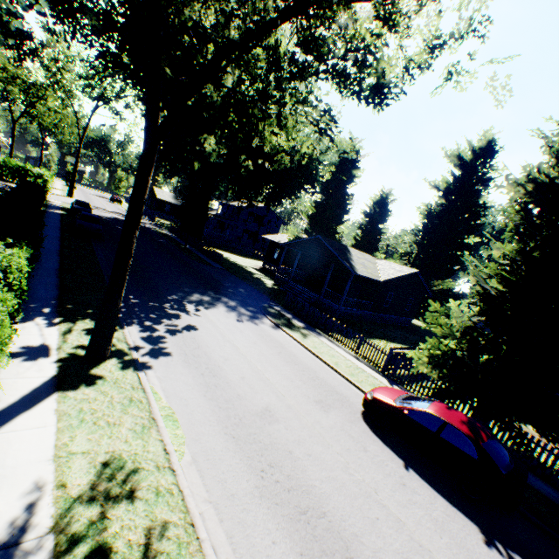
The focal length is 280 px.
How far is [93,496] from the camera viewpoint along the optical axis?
4.78m

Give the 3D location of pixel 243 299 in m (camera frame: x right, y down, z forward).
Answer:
(-2.71, 1.47, 20.88)

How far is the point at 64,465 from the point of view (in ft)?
16.7

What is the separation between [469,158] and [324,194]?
1772 cm

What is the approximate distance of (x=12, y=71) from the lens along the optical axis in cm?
4609

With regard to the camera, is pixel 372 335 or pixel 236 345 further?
pixel 372 335

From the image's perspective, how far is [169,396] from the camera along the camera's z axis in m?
8.02

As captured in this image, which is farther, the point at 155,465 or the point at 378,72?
the point at 378,72

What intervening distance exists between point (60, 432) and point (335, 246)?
2514 centimetres

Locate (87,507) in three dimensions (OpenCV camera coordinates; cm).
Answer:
(-316, 375, 460)

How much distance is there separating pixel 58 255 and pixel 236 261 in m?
24.1

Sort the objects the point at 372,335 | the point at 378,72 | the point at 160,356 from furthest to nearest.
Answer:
the point at 372,335, the point at 160,356, the point at 378,72

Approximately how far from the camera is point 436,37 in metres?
5.97

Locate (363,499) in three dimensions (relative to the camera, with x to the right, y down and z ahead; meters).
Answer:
(2.04, 5.32, 6.77)

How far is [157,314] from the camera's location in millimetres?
13125

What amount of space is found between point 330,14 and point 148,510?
1221 cm

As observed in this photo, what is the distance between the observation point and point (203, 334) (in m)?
12.6

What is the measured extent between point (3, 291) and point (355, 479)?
32.3ft

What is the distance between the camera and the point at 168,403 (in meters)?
7.73

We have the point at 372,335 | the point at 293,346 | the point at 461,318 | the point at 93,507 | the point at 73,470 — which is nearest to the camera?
the point at 93,507

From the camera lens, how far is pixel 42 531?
4117mm

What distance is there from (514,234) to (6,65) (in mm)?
75176

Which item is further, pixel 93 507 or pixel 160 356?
pixel 160 356
